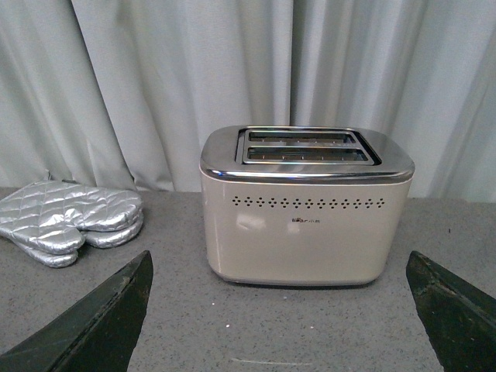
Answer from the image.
side shift to align with the toaster:
right by 2.1 inches
fingertip approach offset of the toaster:
8.5 inches
